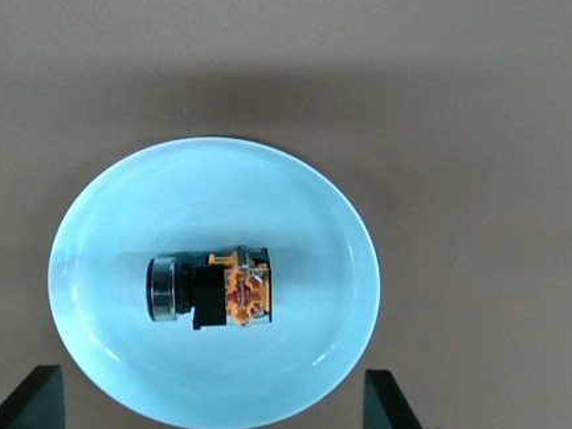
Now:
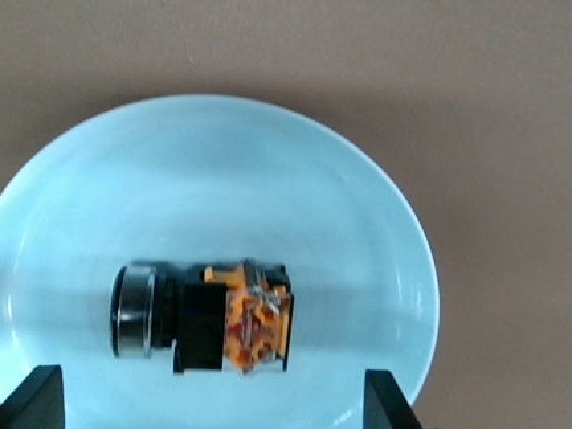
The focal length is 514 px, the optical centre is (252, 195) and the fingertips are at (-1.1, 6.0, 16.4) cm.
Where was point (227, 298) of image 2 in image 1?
[224, 274]
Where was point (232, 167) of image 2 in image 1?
[223, 181]
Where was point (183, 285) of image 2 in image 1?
[194, 267]
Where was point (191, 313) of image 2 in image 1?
[201, 287]
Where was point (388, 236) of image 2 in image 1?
[338, 220]
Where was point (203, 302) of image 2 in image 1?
[209, 278]
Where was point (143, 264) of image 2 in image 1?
[166, 255]
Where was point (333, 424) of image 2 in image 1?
[312, 363]
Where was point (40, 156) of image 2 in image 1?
[89, 187]
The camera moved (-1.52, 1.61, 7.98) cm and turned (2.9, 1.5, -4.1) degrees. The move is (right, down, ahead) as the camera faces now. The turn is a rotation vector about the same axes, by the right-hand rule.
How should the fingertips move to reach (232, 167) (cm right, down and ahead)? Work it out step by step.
In image 1: (223, 181)
Lens distortion: small
Without the rotation = (223, 181) rotated by (-2.9, -1.5, 4.1) degrees = (210, 204)
Shift in y = 204 − 167 = 37 px
Pixels from centre = 204 − 195 = 9 px
Depth = (focal length × move down − pixels from centre × move ahead) ÷ shift = (514 × 1.61 − 9 × 7.98) ÷ 37 = (827.54 − 71.82) ÷ 37 = 755.72 ÷ 37 = 20.4 cm
Right of the camera = (x − centre x) × depth ÷ focal length = (232 − 252) × 20.4 ÷ 514 = -0.8 cm
Down from the camera = (y − centre y) × depth ÷ focal length = (167 − 195) × 20.4 ÷ 514 = -1.1 cm
From the fingertips = (right, down, depth) − fingertips = (-0.8, -1.1, 20.4) − (-1.1, 6.0, 16.4) = (0.3, -7.1, 4.0) cm
Between the fingers? no
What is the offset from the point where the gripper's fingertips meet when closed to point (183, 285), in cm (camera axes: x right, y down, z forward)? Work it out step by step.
In image 1: (194, 267)
Lens distortion: small
Without the rotation = (194, 267) rotated by (-2.9, -1.5, 4.1) degrees = (174, 289)
Shift in x = 174 − 183 = -9 px, too small to triangulate
Depth by eye ≈ 19.6 cm
Right of the camera = (x − centre x) × depth ÷ focal length = (183 − 252) × 19.6 ÷ 514 = -2.6 cm
Down from the camera = (y − centre y) × depth ÷ focal length = (285 − 195) × 19.6 ÷ 514 = 3.4 cm
From the fingertips = (right, down, depth) − fingertips = (-2.6, 3.4, 19.6) − (-1.1, 6.0, 16.4) = (-1.5, -2.6, 3.2) cm
Between the fingers? no
